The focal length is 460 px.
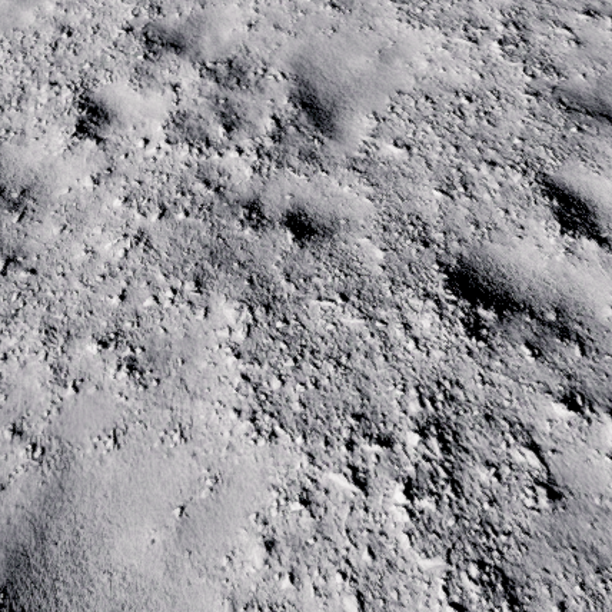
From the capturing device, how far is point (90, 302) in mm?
3302

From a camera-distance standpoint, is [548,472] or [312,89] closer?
[548,472]

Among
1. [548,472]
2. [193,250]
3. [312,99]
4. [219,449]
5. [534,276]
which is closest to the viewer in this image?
[548,472]

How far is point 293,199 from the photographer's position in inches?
140

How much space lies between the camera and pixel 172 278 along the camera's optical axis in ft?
10.9

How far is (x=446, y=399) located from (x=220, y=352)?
1417 millimetres

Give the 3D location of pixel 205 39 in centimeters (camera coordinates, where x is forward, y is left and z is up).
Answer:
(464, 99, 270)

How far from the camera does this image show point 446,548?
7.47ft

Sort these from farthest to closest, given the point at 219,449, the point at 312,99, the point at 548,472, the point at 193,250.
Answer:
the point at 312,99 > the point at 193,250 > the point at 219,449 > the point at 548,472

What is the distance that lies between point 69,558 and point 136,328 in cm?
128

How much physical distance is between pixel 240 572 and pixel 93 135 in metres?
3.65

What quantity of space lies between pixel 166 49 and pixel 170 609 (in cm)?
465

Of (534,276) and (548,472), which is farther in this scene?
(534,276)

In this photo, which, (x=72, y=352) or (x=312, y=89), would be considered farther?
(x=312, y=89)

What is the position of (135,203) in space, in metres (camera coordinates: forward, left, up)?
(3.72, 1.29, 0.81)

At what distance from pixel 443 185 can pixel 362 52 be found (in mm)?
1839

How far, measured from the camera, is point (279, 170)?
12.2 ft

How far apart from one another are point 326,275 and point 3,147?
3.13 metres

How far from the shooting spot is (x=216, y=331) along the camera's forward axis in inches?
121

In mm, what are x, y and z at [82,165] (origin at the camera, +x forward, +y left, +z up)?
(4009, 1817, 1181)

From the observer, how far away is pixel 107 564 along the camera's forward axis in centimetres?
250

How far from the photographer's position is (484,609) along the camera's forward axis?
83.9 inches

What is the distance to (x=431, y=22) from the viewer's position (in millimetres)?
4395
